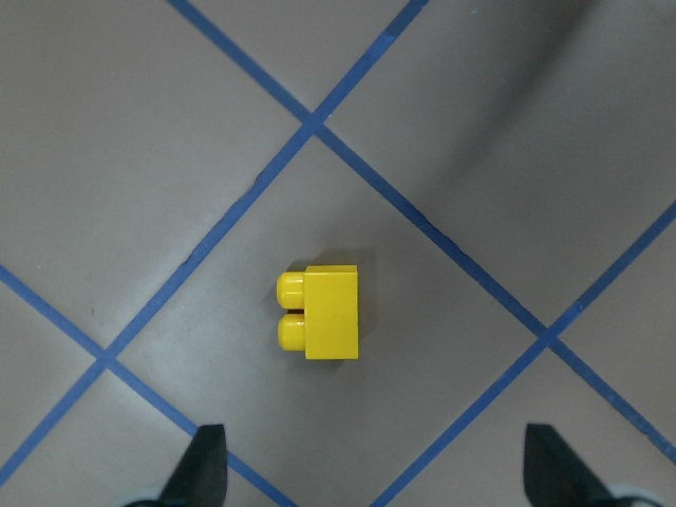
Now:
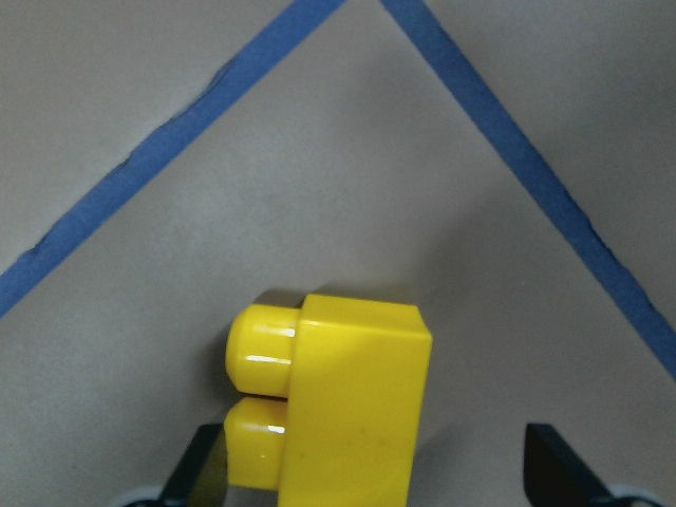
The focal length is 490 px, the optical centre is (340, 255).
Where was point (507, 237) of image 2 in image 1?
[391, 230]
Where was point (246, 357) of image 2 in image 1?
[285, 293]
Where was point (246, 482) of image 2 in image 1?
[291, 348]
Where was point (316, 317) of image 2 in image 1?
[311, 272]
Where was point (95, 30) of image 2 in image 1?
[204, 166]
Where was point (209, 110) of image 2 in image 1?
[255, 193]
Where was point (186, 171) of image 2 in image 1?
[248, 220]
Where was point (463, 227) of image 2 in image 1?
[371, 228]
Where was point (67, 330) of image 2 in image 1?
[202, 296]
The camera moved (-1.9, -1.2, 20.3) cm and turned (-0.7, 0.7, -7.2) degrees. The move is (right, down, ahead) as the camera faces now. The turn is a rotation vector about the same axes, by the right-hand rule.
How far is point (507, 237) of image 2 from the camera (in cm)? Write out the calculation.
Same point in image 1: (391, 230)
Lens distortion: small
Without the rotation = (391, 230) rotated by (0.7, -0.7, 7.2) degrees = (388, 230)
Shift in x = 388 - 507 = -119 px
Pixels from centre = 388 - 340 = 48 px
Depth = (focal length * move right - pixels from centre * move ahead) / shift = (490 * (-1.9) - 48 * 20.3) / (-119) = (-931 - 974.4) / (-119) = -1905.4 / (-119) = 16.0 cm
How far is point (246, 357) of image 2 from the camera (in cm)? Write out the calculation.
Same point in image 1: (285, 293)
Lens distortion: small
Without the rotation = (285, 293) rotated by (0.7, -0.7, 7.2) degrees = (275, 279)
Shift in y = 279 - 357 = -78 px
Pixels from centre = 279 - 255 = 24 px
Depth = (focal length * move down - pixels from centre * move ahead) / shift = (490 * (-1.2) - 24 * 20.3) / (-78) = (-588 - 487.2) / (-78) = -1075.2 / (-78) = 13.8 cm
